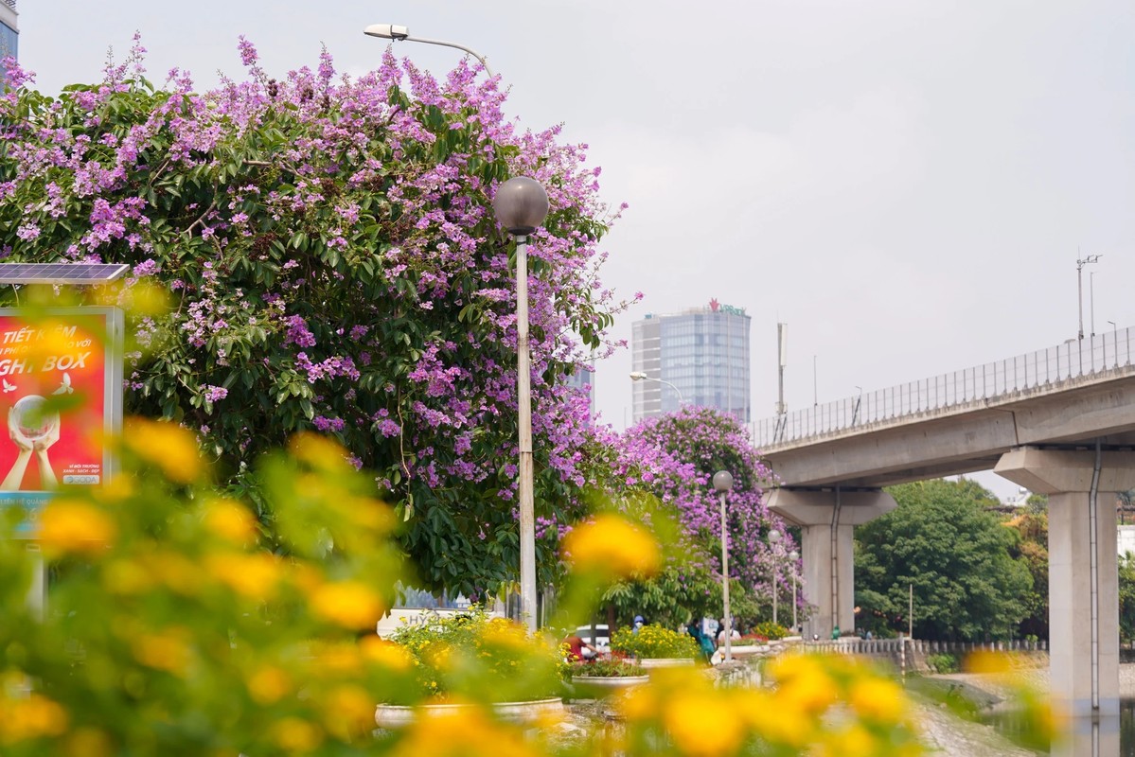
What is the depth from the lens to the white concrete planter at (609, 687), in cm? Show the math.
Opposite edges: (570, 681), (648, 681)
Real size across the line of sight ≈ 17.0 cm
Size in the image = 648 - 570 = 78 px
Focal length ≈ 2970 px
Depth = focal length · real size / size in the image = 2970 · 17.0 / 78 = 647.3 cm
